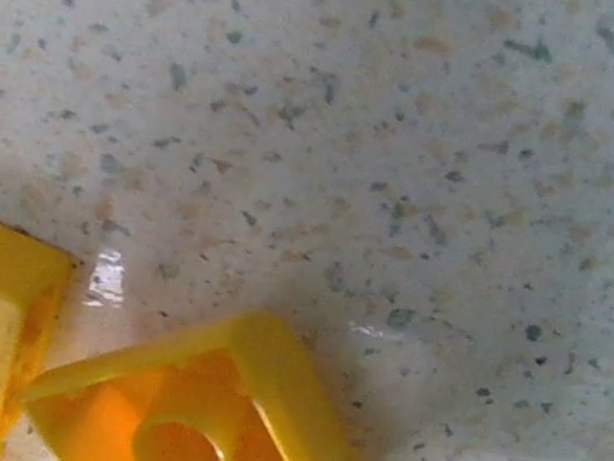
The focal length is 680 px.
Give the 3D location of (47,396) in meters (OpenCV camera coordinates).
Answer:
(-0.034, 0.022, 0.084)

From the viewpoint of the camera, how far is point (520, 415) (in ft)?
0.329

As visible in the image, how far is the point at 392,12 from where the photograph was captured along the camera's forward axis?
0.080 metres

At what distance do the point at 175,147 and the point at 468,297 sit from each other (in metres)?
0.044

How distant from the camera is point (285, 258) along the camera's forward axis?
0.094 metres

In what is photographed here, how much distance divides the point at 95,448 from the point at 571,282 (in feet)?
0.221

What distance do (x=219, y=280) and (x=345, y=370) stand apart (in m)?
0.023

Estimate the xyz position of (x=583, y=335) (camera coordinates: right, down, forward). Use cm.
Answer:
(3.7, 1.4, 9.4)

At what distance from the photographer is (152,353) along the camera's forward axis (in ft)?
0.259

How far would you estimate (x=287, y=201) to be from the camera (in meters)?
0.091

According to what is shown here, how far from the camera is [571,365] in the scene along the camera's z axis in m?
0.096

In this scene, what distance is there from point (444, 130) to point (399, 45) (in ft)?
0.038

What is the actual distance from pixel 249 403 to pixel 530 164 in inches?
1.79

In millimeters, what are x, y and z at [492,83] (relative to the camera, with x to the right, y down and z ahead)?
(22, -17, 83)

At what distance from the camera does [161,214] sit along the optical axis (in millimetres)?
94

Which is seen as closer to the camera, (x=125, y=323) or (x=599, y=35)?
(x=599, y=35)

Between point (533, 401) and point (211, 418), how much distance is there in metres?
0.048

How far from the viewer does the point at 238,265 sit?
96 millimetres

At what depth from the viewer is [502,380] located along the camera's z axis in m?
0.098

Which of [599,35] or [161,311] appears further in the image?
[161,311]
